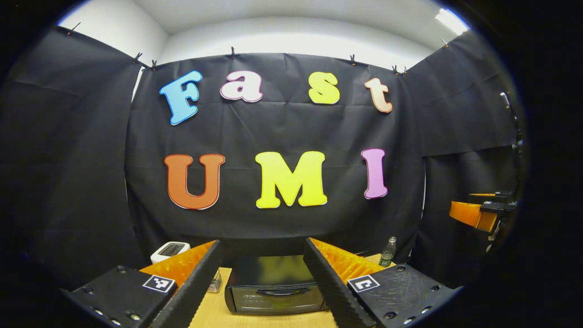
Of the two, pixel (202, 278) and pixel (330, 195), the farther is pixel (330, 195).
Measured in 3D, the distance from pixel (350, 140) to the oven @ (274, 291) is 776 millimetres.
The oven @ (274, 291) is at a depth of 313 millimetres.
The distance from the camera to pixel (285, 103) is 822 millimetres.
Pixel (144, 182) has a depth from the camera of 607 millimetres.
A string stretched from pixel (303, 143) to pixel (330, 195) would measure 301 millimetres.
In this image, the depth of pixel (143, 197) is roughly 597 millimetres.
